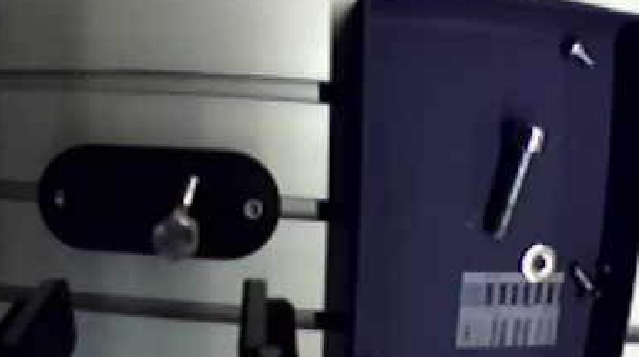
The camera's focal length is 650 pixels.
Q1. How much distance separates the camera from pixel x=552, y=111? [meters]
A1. 0.267 m.

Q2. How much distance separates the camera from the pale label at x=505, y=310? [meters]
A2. 0.279 m.

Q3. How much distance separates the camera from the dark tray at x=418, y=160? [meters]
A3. 0.267 m.

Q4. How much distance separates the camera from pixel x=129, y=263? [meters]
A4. 0.272 m.

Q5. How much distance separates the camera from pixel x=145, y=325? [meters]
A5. 0.277 m.

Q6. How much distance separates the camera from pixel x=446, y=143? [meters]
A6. 0.267 m.

